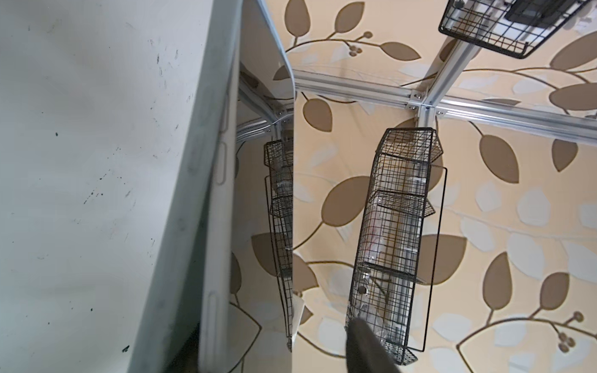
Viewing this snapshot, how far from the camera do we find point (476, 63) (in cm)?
56.0

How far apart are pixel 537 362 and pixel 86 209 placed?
0.780 m

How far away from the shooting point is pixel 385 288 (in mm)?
580

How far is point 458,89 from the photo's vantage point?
644mm

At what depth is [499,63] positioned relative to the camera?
1.798 feet

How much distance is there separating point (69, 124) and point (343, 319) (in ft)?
1.868

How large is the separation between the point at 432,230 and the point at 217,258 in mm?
638

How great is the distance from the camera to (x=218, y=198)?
79 millimetres

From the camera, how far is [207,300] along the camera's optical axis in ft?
0.246

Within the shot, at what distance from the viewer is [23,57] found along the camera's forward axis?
0.631 feet

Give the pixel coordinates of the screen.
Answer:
(257,236)

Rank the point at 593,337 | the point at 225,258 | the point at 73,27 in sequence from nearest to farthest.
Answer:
the point at 225,258, the point at 73,27, the point at 593,337

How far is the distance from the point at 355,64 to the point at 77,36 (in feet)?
1.782

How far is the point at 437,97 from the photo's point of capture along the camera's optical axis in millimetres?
633

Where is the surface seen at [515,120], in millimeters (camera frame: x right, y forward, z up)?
(489, 660, 140)

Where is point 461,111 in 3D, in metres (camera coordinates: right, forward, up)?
(0.378, 0.675, 0.164)

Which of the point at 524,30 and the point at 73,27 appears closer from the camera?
the point at 73,27

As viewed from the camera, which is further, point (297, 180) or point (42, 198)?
point (297, 180)

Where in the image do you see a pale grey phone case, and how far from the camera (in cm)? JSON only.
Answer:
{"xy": [186, 201], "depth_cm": 7.7}
